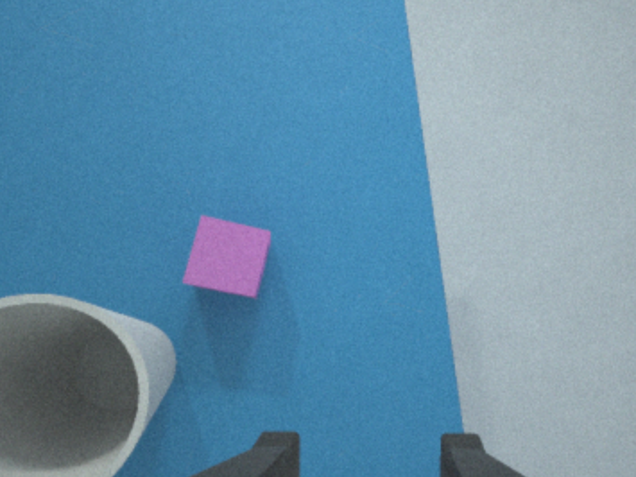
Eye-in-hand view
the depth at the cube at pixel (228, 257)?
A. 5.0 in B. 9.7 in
B
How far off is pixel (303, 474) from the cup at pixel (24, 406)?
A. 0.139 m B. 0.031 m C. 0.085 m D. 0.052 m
A
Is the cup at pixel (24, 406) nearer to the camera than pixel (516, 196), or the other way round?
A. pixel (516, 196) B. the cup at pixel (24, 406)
B
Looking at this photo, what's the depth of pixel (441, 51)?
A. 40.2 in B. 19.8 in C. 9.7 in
A
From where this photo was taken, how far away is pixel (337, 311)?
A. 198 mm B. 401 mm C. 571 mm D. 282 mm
D
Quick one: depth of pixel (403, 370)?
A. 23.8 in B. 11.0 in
B
